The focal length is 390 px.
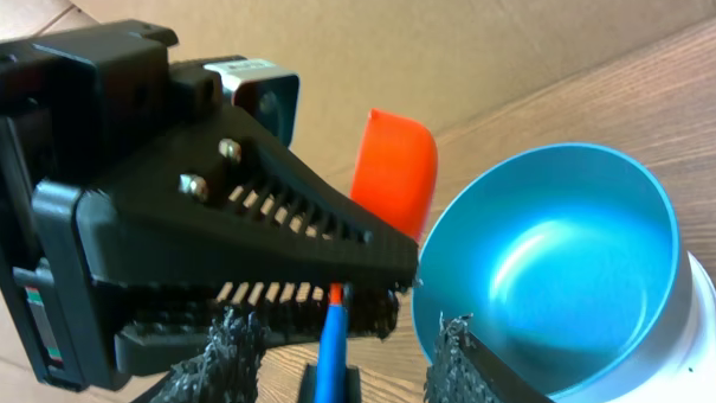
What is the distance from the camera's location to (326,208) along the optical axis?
106mm

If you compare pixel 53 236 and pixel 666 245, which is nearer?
pixel 53 236

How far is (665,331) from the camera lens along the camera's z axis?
0.568 feet

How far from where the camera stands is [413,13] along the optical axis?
0.46 meters

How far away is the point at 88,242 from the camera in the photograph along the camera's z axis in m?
0.08

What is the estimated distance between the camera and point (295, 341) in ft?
0.34

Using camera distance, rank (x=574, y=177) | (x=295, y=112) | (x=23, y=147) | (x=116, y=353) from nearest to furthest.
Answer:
(x=23, y=147) < (x=116, y=353) < (x=295, y=112) < (x=574, y=177)

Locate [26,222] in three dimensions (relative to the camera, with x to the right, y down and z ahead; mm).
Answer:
(-72, 4, 81)

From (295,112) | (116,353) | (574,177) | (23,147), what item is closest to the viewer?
(23,147)

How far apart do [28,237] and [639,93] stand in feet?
1.48

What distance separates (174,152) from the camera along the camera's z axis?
93mm

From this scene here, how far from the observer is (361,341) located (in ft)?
1.55

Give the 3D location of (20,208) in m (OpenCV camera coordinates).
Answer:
(-0.071, 0.001, 0.079)

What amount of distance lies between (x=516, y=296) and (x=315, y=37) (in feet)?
1.47

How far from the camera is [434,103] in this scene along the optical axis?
573 mm

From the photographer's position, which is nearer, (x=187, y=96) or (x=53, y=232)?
(x=53, y=232)

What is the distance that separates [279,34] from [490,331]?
1.660ft

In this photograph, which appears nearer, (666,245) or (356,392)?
(356,392)

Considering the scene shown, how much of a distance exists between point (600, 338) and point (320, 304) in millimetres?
214

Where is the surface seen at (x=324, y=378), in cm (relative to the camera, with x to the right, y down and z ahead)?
(-0.6, 3.4, 7.4)

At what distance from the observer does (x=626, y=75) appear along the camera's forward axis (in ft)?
1.27

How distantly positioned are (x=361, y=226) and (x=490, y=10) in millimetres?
415

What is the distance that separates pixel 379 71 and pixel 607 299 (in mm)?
426
